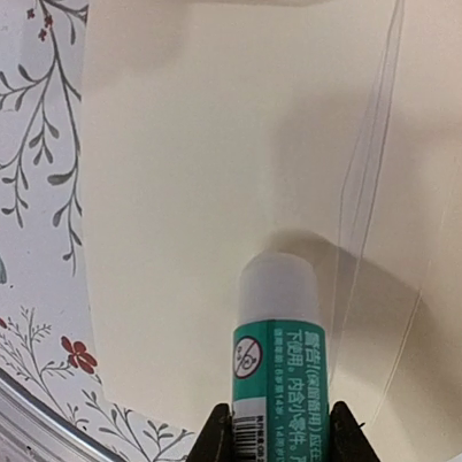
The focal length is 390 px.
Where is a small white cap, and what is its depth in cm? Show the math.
Pixel: (278, 284)
Edge pixels: (241, 288), (316, 289)
Size in the image = √((316 - 241)² + (289 - 288)²) = 75 px
Actual size ≈ 1.9 cm
Depth = focal length · actual size / size in the image = 390 · 1.9 / 75 = 9.9 cm
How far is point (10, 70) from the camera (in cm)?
11.0
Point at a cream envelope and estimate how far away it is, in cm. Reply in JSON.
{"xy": [226, 94], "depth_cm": 9.9}
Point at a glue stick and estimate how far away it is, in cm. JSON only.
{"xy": [280, 370], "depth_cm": 8.0}
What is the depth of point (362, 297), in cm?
11.1
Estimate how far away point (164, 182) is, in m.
0.110
